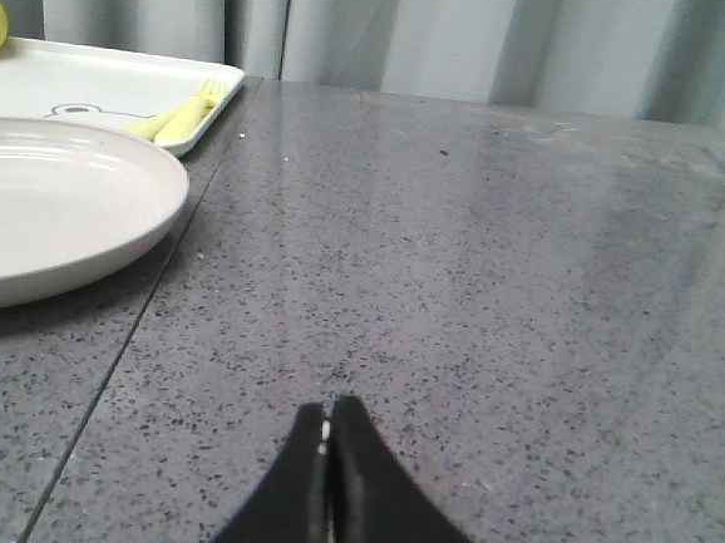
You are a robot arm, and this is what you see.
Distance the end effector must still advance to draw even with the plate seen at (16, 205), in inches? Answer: approx. 8.7 in
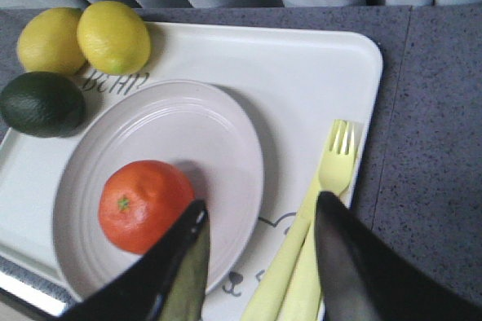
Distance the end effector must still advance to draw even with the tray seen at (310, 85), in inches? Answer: approx. 8.7 in
